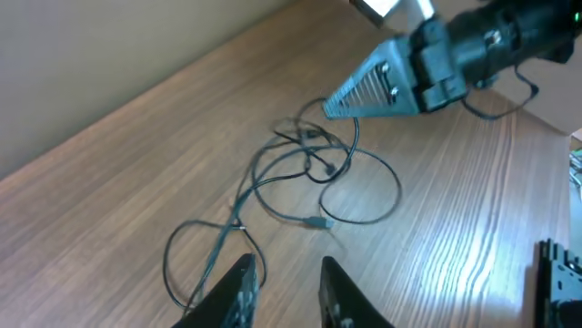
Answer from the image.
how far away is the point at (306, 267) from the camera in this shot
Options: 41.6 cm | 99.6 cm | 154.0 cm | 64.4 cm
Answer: 41.6 cm
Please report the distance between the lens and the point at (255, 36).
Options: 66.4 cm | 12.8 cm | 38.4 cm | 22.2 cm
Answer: 66.4 cm
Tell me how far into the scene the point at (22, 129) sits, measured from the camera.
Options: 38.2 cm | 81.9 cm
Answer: 38.2 cm
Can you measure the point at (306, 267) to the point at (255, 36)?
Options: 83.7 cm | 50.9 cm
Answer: 50.9 cm
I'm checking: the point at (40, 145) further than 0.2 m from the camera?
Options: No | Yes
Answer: Yes
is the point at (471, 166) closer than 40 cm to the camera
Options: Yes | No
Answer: No
